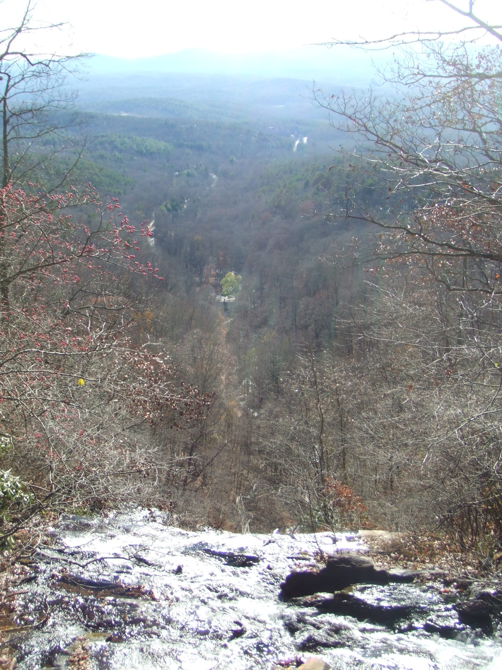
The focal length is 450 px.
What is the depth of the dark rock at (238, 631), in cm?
646.1
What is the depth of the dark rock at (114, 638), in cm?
589.5
